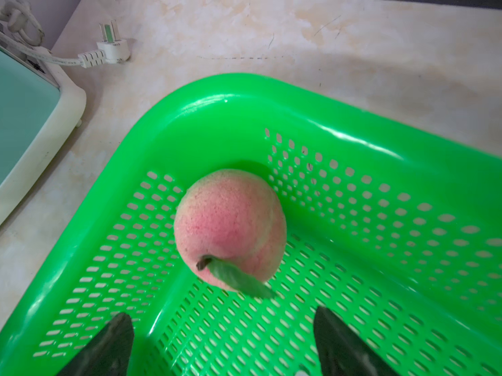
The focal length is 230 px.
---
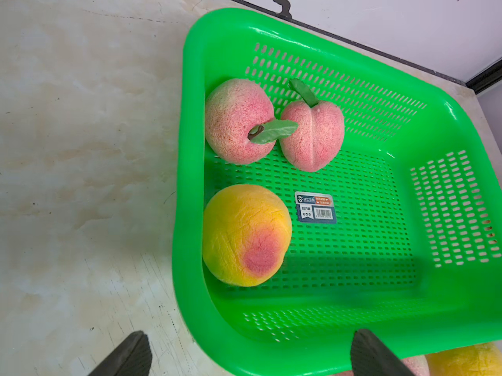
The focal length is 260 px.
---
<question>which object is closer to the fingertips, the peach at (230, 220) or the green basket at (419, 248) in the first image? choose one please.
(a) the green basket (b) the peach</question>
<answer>b</answer>
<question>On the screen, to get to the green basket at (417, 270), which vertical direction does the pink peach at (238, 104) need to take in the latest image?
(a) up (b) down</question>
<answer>b</answer>
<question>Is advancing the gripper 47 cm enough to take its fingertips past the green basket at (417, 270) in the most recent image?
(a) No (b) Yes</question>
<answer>b</answer>
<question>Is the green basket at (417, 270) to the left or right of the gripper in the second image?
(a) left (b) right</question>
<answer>b</answer>
